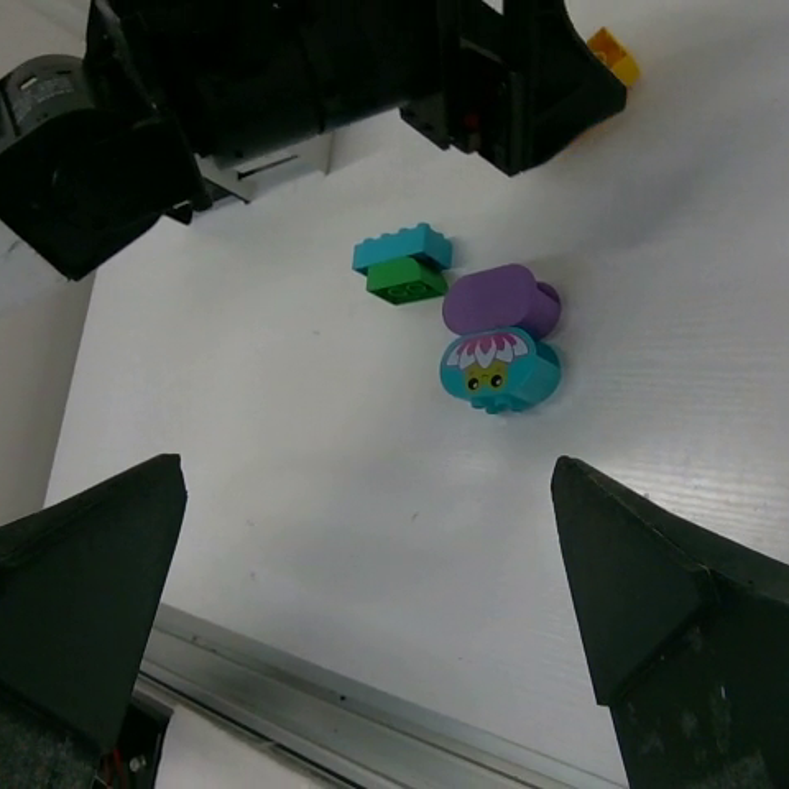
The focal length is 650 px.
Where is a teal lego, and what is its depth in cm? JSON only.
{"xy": [401, 250], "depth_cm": 42.8}
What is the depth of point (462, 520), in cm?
38.9
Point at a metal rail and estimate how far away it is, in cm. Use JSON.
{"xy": [346, 709], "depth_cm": 42.2}
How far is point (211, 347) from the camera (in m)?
0.60
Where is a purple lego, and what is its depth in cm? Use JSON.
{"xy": [495, 299], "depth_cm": 37.0}
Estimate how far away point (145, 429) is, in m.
0.65
